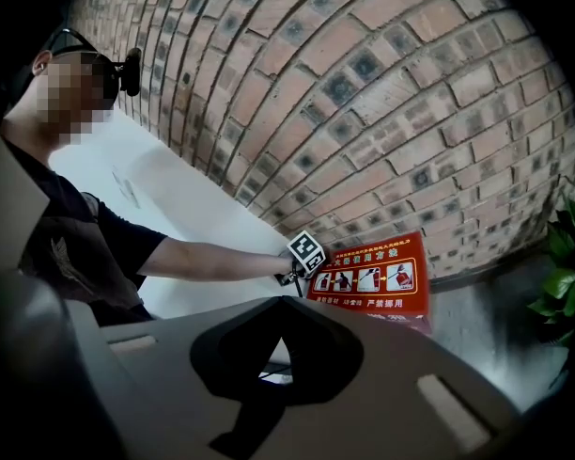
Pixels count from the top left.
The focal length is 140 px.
Compared with pixel <244, 118>, is the brick wall @ <360, 113> closer to the camera? Answer yes or no.
Answer: yes
whether the box @ <369, 277> is farther from the viewer than pixel <319, 220>
Answer yes or no.
Answer: no
Depth reading at pixel <398, 180>?
Answer: 25.9 cm
Can you tell how far pixel <217, 188> is from the camera?
Answer: 45.8 cm
Estimate how far from the lens pixel <315, 107> is.
Answer: 21.0 cm
